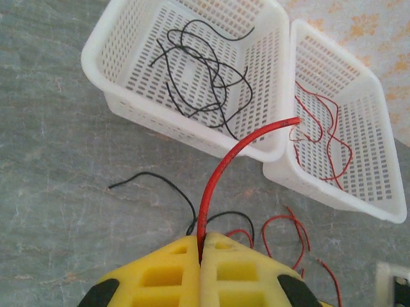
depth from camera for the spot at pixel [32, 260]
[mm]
About 256 millimetres.
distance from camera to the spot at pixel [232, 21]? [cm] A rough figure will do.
About 50 centimetres from the camera.
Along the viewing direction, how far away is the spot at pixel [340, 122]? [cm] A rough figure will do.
It's roughly 58 centimetres from the lens.
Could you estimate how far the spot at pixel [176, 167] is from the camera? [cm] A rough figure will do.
Estimated at 37 centimetres.
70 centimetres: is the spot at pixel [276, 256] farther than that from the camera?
No
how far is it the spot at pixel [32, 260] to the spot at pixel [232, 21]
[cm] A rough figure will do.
About 50 centimetres.
